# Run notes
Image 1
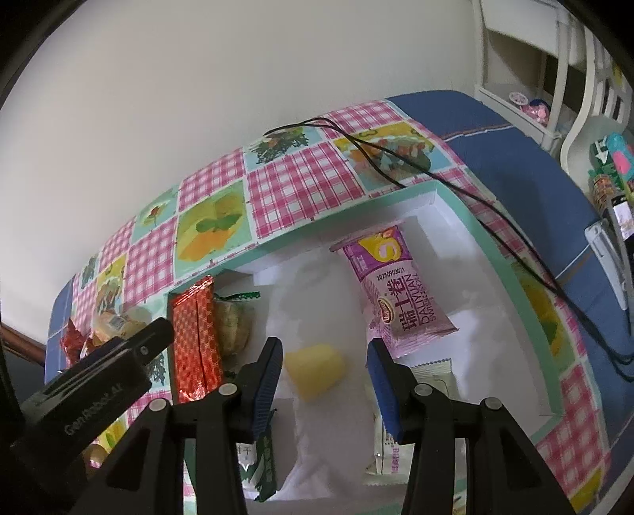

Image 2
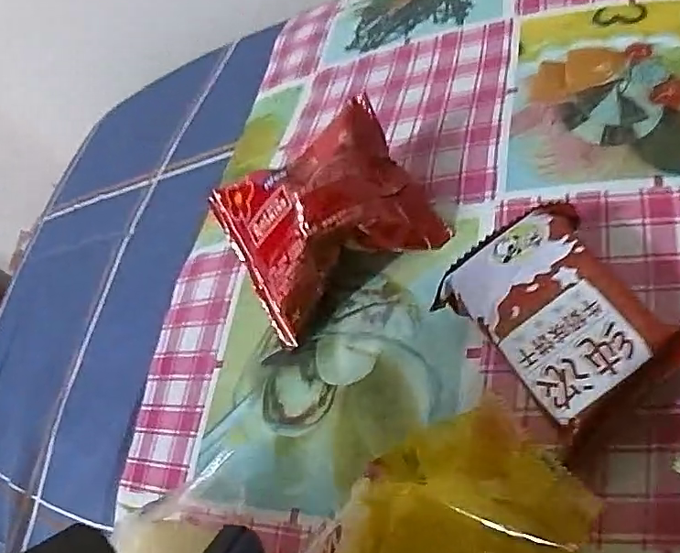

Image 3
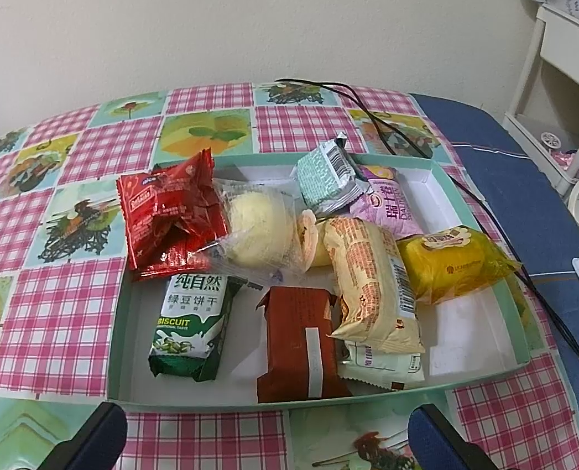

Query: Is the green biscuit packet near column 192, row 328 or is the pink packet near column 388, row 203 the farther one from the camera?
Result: The pink packet
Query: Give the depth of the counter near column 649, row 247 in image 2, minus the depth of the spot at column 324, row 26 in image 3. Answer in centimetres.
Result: -29.7 cm
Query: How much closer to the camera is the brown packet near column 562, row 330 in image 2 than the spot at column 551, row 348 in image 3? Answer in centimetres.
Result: 8.6 cm
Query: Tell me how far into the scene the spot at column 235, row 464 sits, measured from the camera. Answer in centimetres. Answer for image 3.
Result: About 16.2 cm
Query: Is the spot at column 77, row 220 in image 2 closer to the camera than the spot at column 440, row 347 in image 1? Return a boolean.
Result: False
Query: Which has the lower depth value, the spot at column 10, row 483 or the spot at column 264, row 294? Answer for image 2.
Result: The spot at column 264, row 294
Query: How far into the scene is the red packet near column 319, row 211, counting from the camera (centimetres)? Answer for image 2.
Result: About 19.2 cm
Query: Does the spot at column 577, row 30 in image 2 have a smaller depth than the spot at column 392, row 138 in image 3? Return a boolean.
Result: True
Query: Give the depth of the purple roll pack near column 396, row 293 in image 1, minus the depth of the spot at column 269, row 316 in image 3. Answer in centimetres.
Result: -6.0 cm
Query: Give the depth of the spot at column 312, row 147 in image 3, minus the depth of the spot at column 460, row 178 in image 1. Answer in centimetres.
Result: 15.7 cm
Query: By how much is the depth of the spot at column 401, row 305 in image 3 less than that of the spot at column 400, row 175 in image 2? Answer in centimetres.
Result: 3.0 cm
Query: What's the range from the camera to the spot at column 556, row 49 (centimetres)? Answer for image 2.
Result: About 23.2 cm
